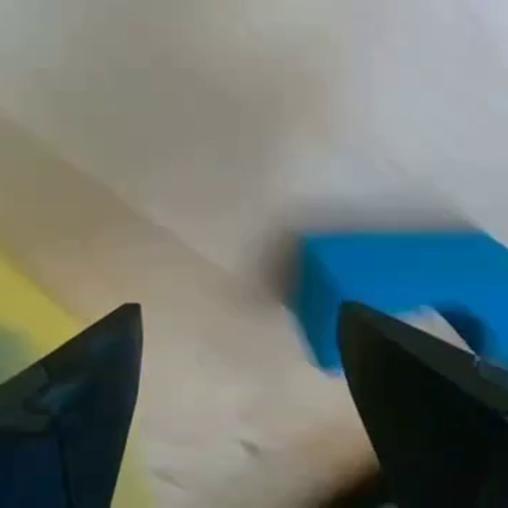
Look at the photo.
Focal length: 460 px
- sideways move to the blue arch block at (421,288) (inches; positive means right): 2.1
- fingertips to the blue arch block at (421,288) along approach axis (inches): 0.8
